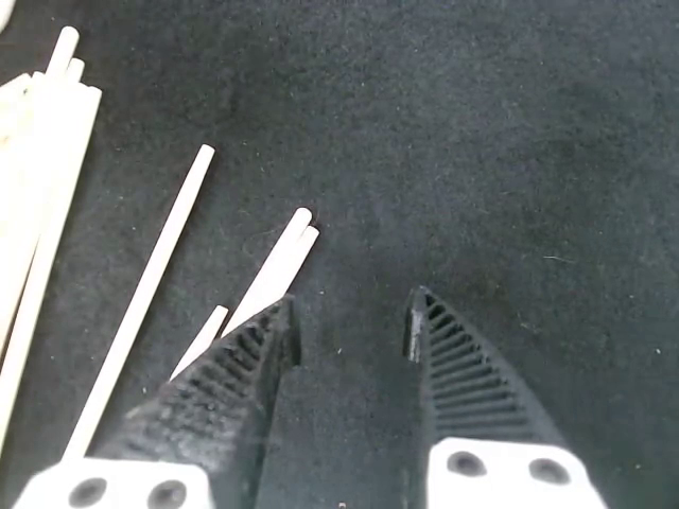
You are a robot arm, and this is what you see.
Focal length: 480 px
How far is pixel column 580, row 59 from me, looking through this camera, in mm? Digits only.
176
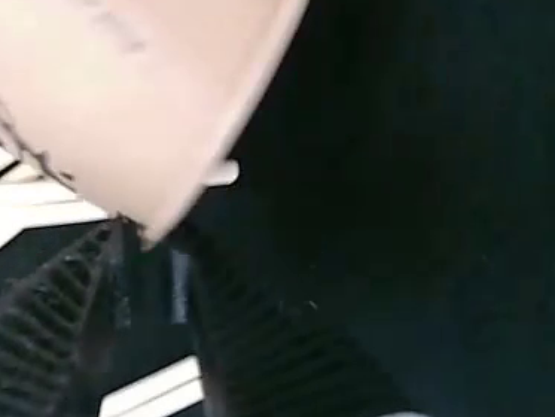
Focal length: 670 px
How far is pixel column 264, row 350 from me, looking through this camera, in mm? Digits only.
99
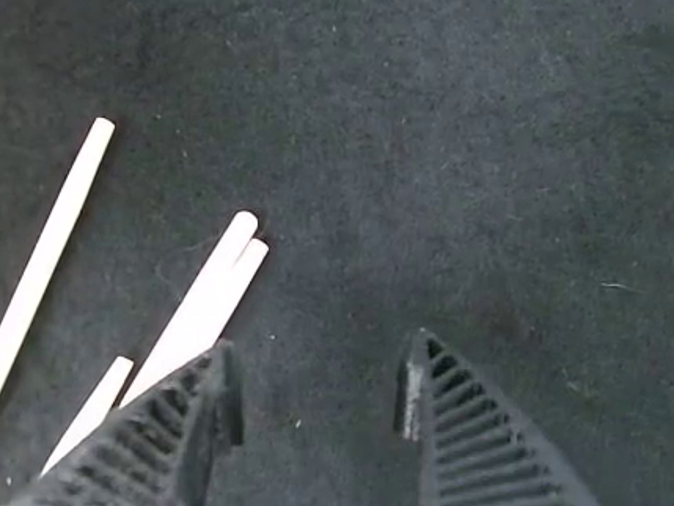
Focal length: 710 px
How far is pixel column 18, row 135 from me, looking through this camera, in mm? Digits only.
170
